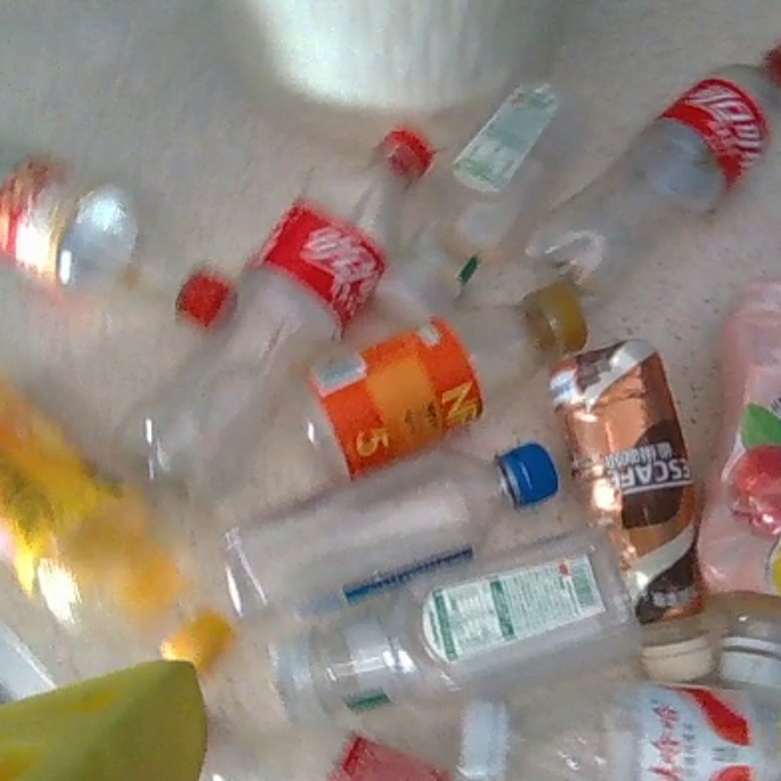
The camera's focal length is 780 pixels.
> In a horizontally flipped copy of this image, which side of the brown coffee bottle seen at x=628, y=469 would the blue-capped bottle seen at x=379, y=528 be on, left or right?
right
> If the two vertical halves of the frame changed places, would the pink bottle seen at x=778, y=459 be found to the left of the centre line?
yes
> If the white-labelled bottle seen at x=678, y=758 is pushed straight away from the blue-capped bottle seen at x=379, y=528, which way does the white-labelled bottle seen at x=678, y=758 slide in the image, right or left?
right
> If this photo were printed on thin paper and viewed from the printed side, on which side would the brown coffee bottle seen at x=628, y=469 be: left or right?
right
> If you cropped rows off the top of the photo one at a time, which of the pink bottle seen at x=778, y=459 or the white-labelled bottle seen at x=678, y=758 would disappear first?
the pink bottle
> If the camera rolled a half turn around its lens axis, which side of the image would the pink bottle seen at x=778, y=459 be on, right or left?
left
